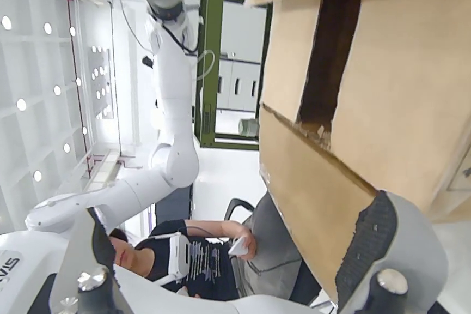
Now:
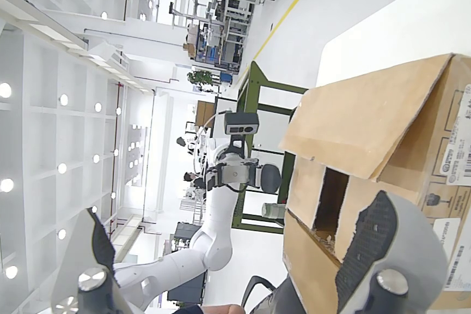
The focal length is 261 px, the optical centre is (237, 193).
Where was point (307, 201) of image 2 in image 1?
[289, 84]
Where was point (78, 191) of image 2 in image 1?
[45, 128]
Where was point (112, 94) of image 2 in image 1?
[62, 10]
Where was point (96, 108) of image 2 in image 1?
[46, 29]
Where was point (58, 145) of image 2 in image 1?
[11, 78]
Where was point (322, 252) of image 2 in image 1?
[311, 150]
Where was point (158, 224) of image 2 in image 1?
[138, 157]
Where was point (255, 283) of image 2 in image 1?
[235, 206]
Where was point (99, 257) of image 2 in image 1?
on the gripper
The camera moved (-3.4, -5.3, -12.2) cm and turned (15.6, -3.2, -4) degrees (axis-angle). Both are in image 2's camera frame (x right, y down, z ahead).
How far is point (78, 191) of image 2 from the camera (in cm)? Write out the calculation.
Match in image 1: (45, 128)
Lens distortion: small
With the camera's turn undone = (45, 128) rotated by (-15.6, 3.2, 4) degrees = (75, 190)
Shift in x = 75 − 78 = -3 px, too small to triangulate
Depth ≈ 611.1 cm
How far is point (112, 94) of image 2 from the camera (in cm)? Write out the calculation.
Match in image 1: (62, 10)
Lens distortion: too large to triangulate
Depth ≈ 711.7 cm
